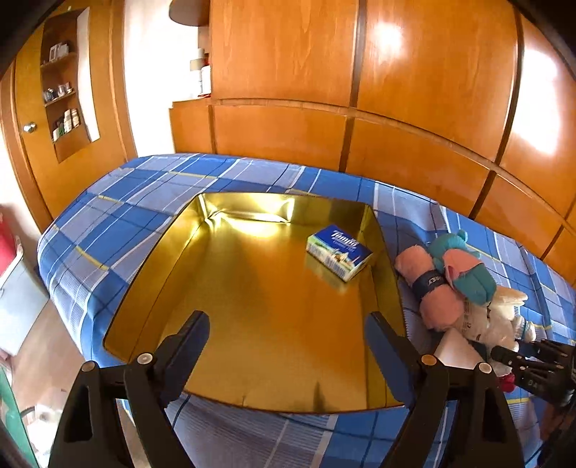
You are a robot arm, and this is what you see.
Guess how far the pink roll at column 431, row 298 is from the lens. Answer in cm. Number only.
21.6
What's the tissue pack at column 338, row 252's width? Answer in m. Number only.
0.075
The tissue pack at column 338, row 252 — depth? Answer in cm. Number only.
26.2
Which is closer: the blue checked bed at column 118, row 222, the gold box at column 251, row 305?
gold box
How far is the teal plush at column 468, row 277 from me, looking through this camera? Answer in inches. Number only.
7.5
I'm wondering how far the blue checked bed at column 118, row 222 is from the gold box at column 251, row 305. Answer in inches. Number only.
13.2
